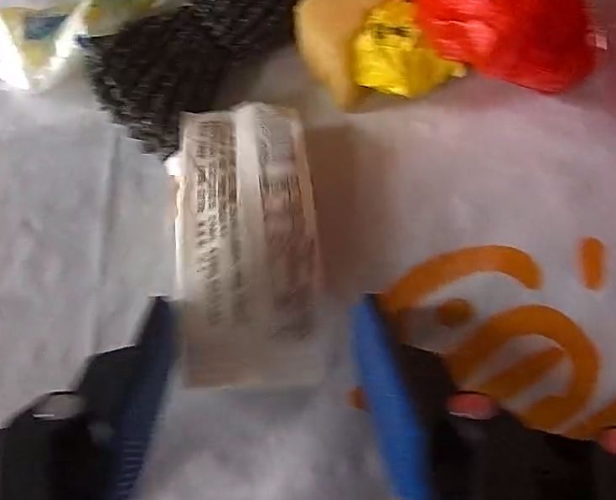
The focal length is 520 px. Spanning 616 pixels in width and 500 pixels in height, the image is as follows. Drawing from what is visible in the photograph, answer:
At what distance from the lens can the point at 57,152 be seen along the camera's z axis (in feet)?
0.574

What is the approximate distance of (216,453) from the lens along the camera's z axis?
110mm

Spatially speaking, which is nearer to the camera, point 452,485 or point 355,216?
point 452,485

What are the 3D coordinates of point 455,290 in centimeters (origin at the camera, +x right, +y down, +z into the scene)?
(3.7, 1.1, 12.8)

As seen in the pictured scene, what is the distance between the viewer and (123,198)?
0.525 feet

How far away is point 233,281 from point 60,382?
0.178ft

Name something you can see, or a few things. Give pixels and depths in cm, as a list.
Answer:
- printed white paper scrap [245,250]: 12.3 cm

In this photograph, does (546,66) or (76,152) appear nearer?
(546,66)

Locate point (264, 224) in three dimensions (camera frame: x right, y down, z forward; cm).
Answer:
(-1.1, -0.6, 12.6)

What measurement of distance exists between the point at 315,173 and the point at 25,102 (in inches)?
5.38

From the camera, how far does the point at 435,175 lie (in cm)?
14.7

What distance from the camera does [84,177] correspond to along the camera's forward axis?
0.167 m

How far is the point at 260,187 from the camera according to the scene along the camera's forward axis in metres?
0.130

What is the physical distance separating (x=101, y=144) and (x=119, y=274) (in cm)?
5.9

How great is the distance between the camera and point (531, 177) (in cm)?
14.0

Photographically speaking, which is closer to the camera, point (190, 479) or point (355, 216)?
point (190, 479)

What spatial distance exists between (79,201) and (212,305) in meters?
0.075

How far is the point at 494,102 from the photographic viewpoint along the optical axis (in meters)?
0.156
